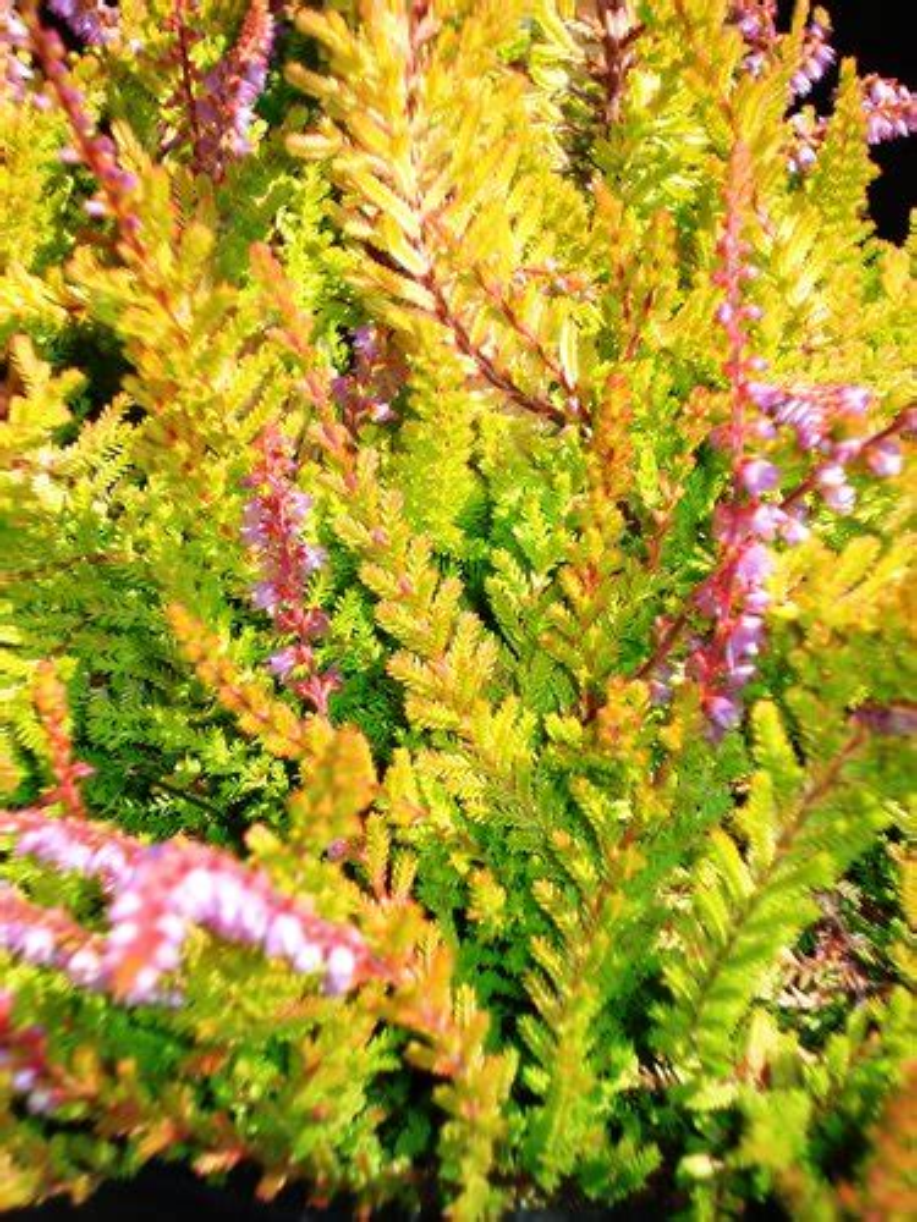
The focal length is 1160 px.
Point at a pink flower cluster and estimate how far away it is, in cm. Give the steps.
Pixel: (761, 487)
Edges: (722, 731), (737, 155)
Apparent span = √((737 - 722)² + (731 - 155)²) = 576 px
Physical span ≈ 7.7 cm
Distance from the camera = focal length × physical span / apparent span = 1160 × 7.7 / 576 = 15.5 cm
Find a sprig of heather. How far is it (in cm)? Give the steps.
Pixel: (287, 570)
Edges: (265, 431), (319, 712)
Apparent span = √((319 - 265)² + (712 - 431)²) = 286 px
Physical span ≈ 4.2 cm
Distance from the camera = focal length × physical span / apparent span = 1160 × 4.2 / 286 = 17.0 cm
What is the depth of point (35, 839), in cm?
12.5
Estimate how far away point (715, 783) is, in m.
0.17
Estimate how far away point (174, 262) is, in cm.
14.6
